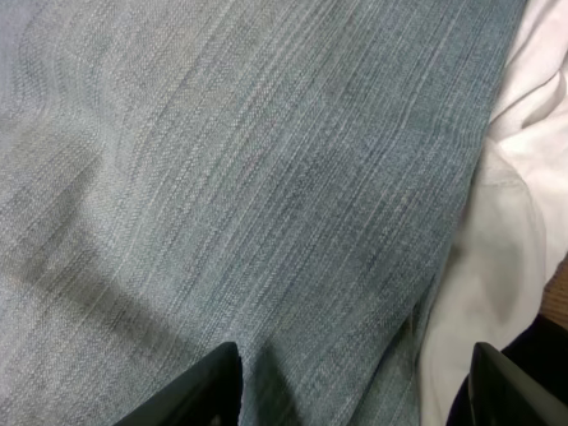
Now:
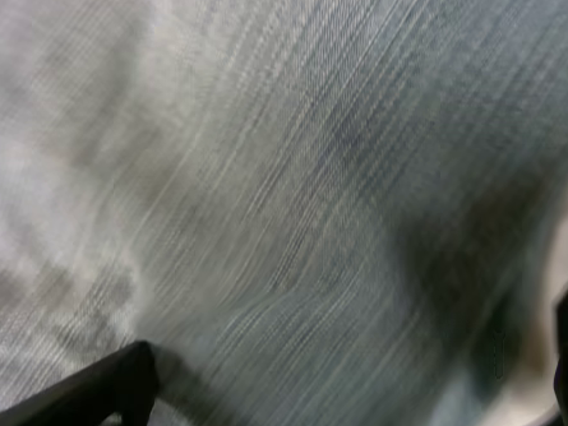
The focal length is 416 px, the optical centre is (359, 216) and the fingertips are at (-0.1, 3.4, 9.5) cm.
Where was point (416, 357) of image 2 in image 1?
out of view
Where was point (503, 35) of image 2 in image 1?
[366, 178]
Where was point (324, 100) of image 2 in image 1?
[226, 229]
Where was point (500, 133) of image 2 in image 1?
[369, 252]
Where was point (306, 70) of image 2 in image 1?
[210, 208]
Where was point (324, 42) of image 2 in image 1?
[224, 187]
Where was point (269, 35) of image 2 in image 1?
[181, 183]
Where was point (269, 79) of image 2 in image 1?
[181, 214]
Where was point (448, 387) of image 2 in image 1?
out of view
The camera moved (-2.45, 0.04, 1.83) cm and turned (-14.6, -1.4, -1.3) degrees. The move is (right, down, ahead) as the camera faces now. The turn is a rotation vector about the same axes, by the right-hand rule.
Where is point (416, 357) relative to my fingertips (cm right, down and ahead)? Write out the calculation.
Same point in image 1: out of view, so can't triangulate
Estimated depth ≈ 9.9 cm
Right of the camera = (x − centre x) × depth / focal length = (416 − 359) × 9.9 / 416 = 1.4 cm
Down from the camera = (y − centre y) × depth / focal length = (357 − 216) × 9.9 / 416 = 3.4 cm
Offset = (right, down, depth) − fingertips = (1.4, 3.4, 9.9) − (-0.1, 3.4, 9.5) = (1.5, 0.0, 0.4) cm
Between the fingers? yes
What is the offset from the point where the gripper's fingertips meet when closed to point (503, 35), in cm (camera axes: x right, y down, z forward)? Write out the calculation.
Same point in image 1: (366, 178)
Lens distortion: small
Corrected for the turn = (366, 178) rotated by (14.6, 1.4, 1.3) degrees = (379, 66)
Disparity in x = 379 − 503 = -124 px
Pixels from centre = 379 − 359 = 20 px
Depth = (focal length × move right − pixels from centre × move ahead) / disparity = (416 × (-2.45) − 20 × 1.83) / (-124) = (-1019.2 − 36.6) / (-124) = -1055.8 / (-124) = 8.5 cm
Right of the camera = (x − centre x) × depth / focal length = (503 − 359) × 8.5 / 416 = 2.9 cm
Down from the camera = (y − centre y) × depth / focal length = (35 − 216) × 8.5 / 416 = -3.7 cm
Offset = (right, down, depth) − fingertips = (2.9, -3.7, 8.5) − (-0.1, 3.4, 9.5) = (3.0, -7.1, -1.0) cm
Between the fingers? no
